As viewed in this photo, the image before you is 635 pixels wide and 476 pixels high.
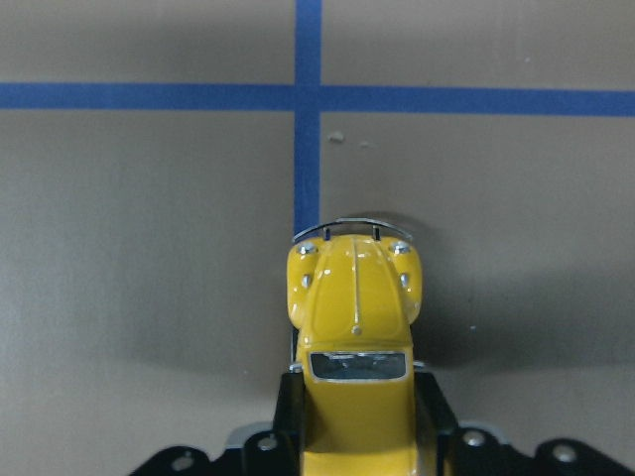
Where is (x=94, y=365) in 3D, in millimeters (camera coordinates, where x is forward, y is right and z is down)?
(182, -89, 50)

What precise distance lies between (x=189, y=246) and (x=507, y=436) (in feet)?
0.486

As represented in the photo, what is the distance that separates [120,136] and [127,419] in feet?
0.368

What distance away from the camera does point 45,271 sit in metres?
0.180

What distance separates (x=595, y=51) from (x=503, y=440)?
151 millimetres

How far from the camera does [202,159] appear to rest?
0.178 metres

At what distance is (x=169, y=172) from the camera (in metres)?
0.178

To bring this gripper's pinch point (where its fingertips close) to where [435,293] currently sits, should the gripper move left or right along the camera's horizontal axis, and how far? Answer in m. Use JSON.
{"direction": "right", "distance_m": 0.033}

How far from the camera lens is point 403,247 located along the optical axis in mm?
157

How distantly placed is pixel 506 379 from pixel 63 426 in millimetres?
178

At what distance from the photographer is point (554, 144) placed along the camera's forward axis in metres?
0.179

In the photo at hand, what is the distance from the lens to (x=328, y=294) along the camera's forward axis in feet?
0.492

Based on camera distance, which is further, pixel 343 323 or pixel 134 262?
pixel 134 262

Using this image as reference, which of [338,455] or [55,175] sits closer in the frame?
[338,455]

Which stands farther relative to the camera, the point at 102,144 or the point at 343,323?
the point at 102,144

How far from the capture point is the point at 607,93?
17.8 cm

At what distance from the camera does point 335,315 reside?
0.148 meters

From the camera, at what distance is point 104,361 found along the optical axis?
18.2 centimetres

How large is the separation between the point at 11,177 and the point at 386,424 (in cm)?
16.6

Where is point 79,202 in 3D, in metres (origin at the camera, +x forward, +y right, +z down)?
(0.179, -0.093, -0.014)

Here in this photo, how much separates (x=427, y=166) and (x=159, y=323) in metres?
0.122

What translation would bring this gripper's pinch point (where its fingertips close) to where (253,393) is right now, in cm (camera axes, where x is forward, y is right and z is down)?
(2.3, -3.9, 0.4)

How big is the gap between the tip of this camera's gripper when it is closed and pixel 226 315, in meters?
0.060

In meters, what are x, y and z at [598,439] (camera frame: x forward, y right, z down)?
(0.185, 0.113, 0.081)

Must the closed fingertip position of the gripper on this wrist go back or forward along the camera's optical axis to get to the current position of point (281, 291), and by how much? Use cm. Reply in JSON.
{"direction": "forward", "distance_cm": 2.1}
